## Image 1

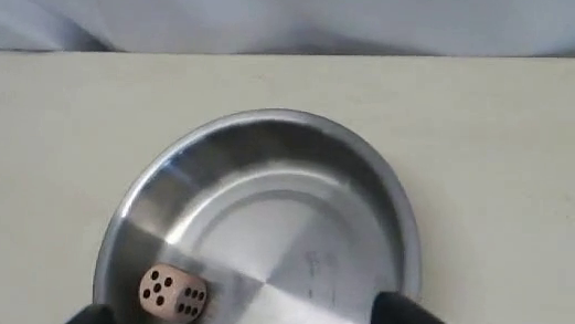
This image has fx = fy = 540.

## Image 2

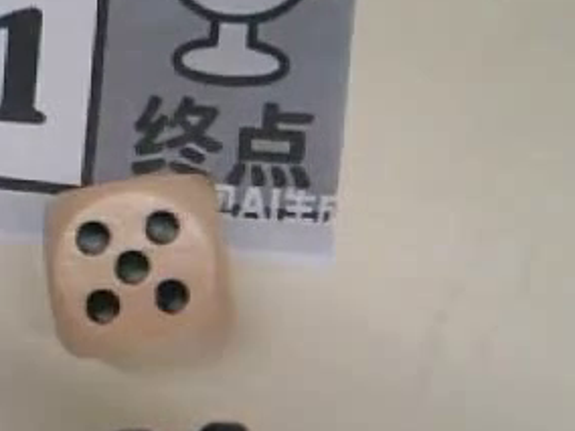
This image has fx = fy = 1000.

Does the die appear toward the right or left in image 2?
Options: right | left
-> left
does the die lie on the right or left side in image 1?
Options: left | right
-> left
